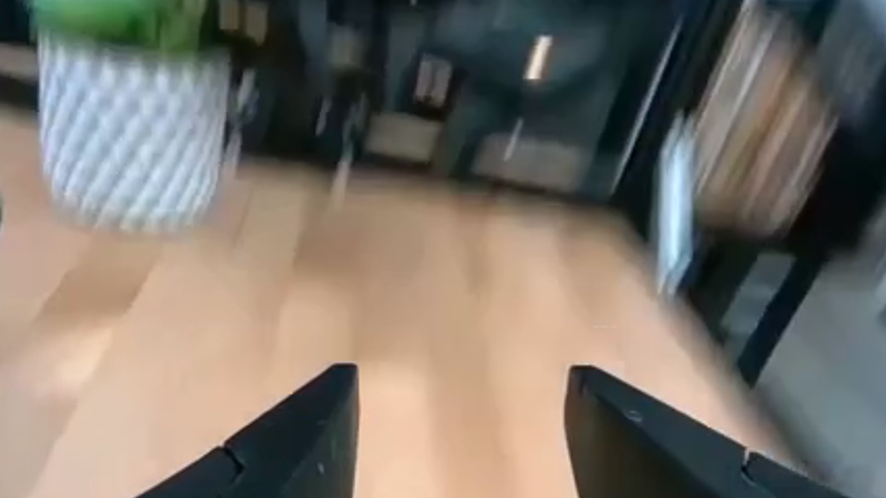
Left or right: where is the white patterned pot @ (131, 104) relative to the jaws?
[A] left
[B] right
A

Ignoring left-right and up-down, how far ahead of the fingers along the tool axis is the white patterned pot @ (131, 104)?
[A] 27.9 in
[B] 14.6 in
B

